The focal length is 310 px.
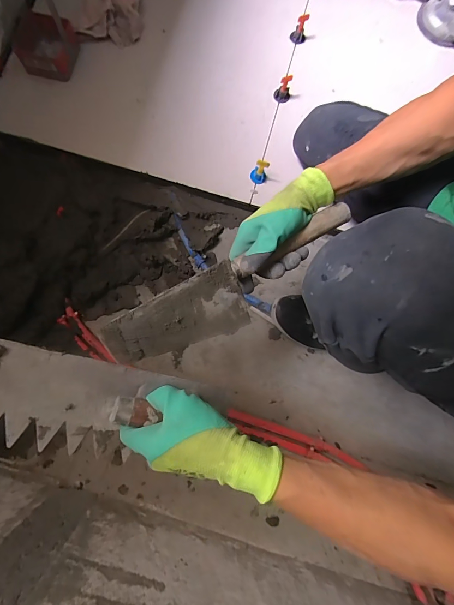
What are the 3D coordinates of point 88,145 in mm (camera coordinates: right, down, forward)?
(-289, -325, 611)

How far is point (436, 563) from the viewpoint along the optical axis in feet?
0.887

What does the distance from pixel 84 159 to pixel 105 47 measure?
26.3 centimetres

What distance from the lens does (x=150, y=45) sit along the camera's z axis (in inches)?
25.63

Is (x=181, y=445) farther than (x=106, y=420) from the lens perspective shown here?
No

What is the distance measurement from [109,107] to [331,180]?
0.502 meters

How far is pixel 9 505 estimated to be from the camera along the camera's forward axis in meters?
0.457

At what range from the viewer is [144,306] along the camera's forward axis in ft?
1.162

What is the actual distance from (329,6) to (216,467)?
3.077ft

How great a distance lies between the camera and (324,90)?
678 mm

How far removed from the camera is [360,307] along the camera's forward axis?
24.7 cm

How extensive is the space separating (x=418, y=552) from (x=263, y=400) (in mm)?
364

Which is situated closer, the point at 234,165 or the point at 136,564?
the point at 136,564

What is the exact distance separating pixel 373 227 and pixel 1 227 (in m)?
0.661

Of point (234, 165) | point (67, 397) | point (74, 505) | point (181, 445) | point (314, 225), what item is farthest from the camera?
point (234, 165)

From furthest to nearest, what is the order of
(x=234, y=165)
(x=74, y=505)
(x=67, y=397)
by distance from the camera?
(x=234, y=165), (x=74, y=505), (x=67, y=397)

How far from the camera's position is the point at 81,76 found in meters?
0.619

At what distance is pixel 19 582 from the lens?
34.7 centimetres

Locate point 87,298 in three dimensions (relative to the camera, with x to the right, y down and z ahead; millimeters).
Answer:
(-283, -9, 603)

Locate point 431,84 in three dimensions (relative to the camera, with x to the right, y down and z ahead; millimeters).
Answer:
(429, -465, 687)

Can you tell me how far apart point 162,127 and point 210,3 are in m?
0.313

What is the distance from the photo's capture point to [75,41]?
622 millimetres

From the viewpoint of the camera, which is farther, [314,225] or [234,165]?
[234,165]
